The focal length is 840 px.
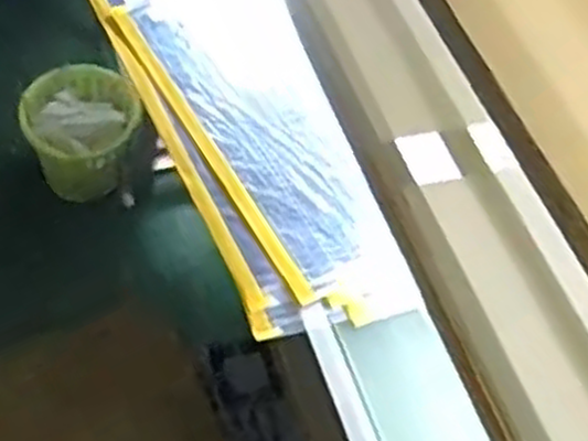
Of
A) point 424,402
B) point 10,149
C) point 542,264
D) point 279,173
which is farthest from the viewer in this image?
point 10,149

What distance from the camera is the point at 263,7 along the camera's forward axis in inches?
58.46

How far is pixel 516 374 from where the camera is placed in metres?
0.69

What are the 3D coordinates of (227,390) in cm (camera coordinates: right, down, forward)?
(-12.7, 31.7, 158.0)

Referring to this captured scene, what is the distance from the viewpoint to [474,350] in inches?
27.93

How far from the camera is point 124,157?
192.5 cm

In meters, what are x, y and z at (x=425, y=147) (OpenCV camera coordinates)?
(0.113, -0.066, 0.779)

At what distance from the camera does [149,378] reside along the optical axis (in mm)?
1577

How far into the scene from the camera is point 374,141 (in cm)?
77.6

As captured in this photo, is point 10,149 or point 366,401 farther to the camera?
point 10,149

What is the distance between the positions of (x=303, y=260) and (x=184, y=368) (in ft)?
2.04

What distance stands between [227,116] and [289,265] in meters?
0.25

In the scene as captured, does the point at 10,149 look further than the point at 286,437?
Yes

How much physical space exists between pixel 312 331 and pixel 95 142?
1.01 m

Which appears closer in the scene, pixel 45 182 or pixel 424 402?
pixel 424 402

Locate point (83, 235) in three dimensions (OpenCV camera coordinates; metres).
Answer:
(-0.485, 0.035, 1.883)

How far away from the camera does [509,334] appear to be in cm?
70.4

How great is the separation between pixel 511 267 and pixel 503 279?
14mm

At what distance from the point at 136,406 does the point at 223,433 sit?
16.8cm

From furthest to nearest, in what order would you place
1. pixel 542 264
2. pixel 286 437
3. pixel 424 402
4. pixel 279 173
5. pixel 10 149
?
pixel 10 149, pixel 286 437, pixel 279 173, pixel 424 402, pixel 542 264

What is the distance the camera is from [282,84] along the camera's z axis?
1487 mm

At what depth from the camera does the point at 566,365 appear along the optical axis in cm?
69.9

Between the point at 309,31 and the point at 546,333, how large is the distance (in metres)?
0.34
